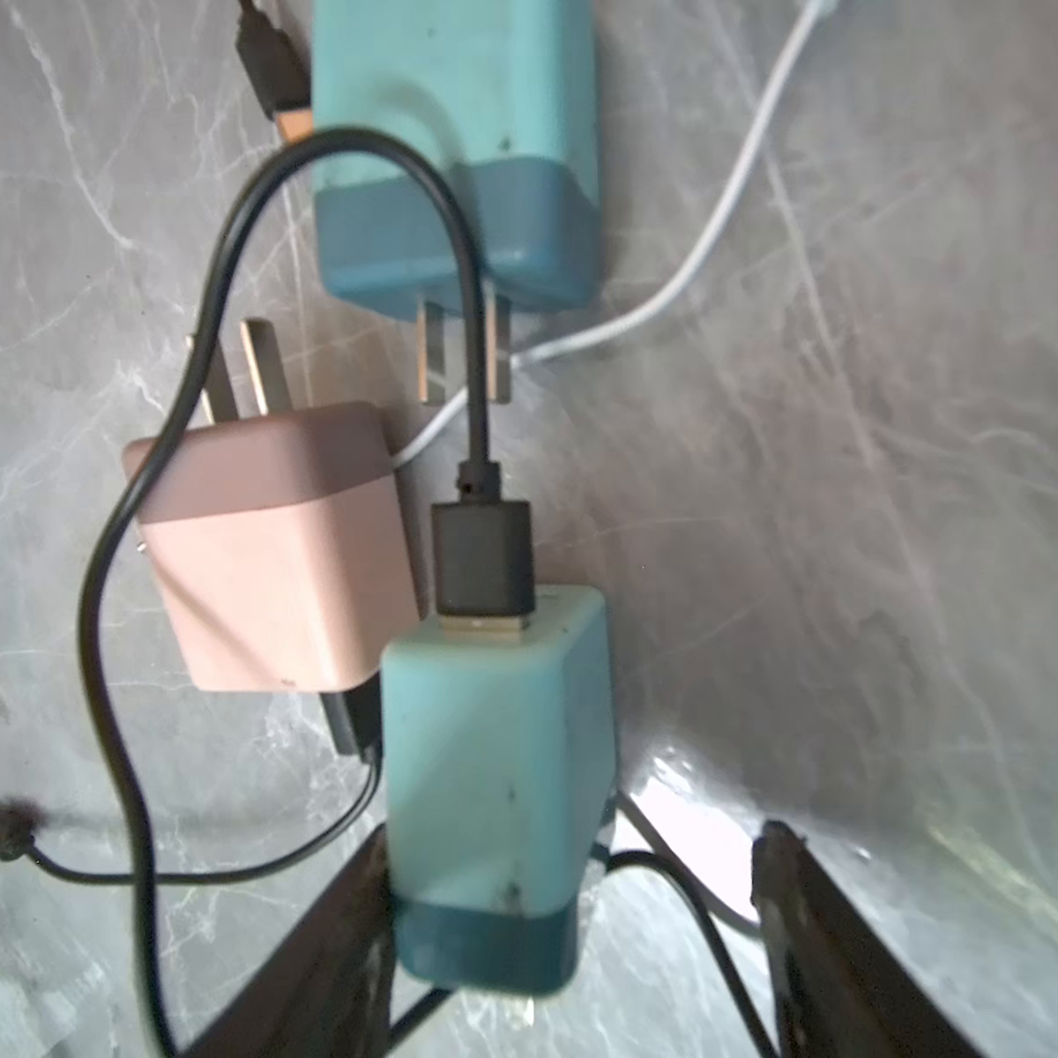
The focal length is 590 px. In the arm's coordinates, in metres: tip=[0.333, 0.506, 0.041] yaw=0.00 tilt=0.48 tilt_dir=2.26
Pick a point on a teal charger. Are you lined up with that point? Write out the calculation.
Teal charger: at (495, 779)
Spot straight below the gripper: (584, 855)
Error right in the image ≈ -0.006 m
Error up in the image ≈ 0.021 m
Image right, in the arm's axes = (cos(yaw), sin(yaw)) = (cos(0.00), sin(0.00)) = (1.000, 0.000)
Image up, in the arm's axes = (-sin(yaw), cos(yaw)) = (0.000, 1.000)
Move = error right · image right + error up · image up = -0.006 · (1.000, 0.000) + 0.021 · (0.000, 1.000) = (-0.006, 0.021) m
Goal = tip + move = (0.333, 0.506) + (-0.006, 0.021) = (0.327, 0.527) m
Distance to move = √((-0.006)² + 0.021²) = 0.022 m
Lined up (within 0.02 m)? 0.022 ≥ 0.02, so no
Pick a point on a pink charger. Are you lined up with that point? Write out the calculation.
Pink charger: at (274, 558)
Spot straight below the gripper: (584, 855)
Error right in the image ≈ -0.050 m
Error up in the image ≈ 0.043 m
Image right, in the arm's axes = (cos(yaw), sin(yaw)) = (cos(0.00), sin(0.00)) = (1.000, 0.000)
Image up, in the arm's axes = (-sin(yaw), cos(yaw)) = (0.000, 1.000)
Move = error right · image right + error up · image up = -0.050 · (1.000, 0.000) + 0.043 · (0.000, 1.000) = (-0.050, 0.043) m
Goal = tip + move = (0.333, 0.506) + (-0.050, 0.043) = (0.283, 0.549) m
Distance to move = √((-0.050)² + 0.043²) = 0.066 m
Lined up (within 0.02 m)? 0.066 ≥ 0.02, so no
